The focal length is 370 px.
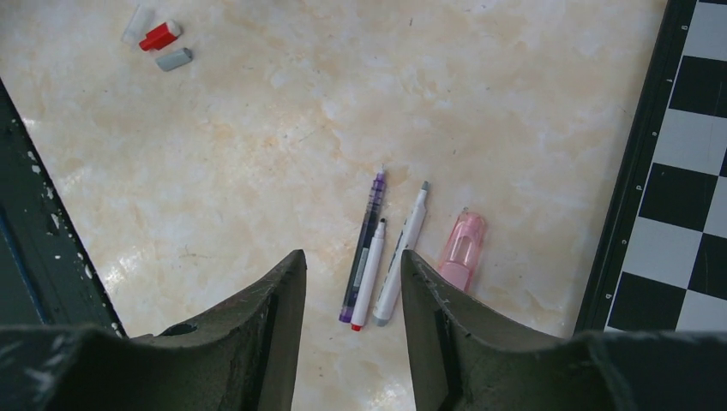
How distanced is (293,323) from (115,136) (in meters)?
0.340

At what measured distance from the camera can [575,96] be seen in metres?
0.263

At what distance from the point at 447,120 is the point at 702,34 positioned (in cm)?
16.4

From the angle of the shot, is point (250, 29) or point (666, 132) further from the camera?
point (250, 29)

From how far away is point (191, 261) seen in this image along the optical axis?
321 mm

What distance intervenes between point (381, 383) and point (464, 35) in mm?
273

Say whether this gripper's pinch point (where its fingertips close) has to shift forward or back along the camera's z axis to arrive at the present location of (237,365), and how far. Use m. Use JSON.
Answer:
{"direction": "back", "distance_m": 0.086}

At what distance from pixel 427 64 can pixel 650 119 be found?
0.155m

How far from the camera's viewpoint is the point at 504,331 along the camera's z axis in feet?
0.239

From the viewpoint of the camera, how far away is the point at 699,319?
0.217 metres

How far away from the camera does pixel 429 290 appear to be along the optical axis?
0.331 ft

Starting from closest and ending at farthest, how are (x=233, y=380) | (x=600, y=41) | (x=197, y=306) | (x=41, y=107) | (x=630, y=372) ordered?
(x=630, y=372) < (x=233, y=380) < (x=600, y=41) < (x=197, y=306) < (x=41, y=107)

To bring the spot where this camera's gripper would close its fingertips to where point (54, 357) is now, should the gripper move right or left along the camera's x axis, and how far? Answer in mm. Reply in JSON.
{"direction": "left", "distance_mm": 24}

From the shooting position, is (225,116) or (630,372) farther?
(225,116)

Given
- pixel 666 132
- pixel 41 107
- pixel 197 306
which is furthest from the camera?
pixel 41 107

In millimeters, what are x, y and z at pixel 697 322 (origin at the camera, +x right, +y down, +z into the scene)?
(198, 68, 217)

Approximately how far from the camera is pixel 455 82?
0.932 feet

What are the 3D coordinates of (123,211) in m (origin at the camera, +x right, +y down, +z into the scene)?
(-0.224, 0.004, 0.343)

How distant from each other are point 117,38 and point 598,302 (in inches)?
18.62

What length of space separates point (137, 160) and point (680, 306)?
0.434 metres

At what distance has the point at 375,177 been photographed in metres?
0.292

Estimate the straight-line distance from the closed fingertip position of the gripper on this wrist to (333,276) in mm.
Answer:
148

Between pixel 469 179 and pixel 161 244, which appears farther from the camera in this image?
pixel 161 244

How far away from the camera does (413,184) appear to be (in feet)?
0.932

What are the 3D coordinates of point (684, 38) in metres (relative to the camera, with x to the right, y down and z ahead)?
(0.204, -0.108, 0.234)

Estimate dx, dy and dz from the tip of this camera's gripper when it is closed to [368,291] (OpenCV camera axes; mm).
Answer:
(7, 42, 128)

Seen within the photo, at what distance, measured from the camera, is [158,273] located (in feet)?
1.076
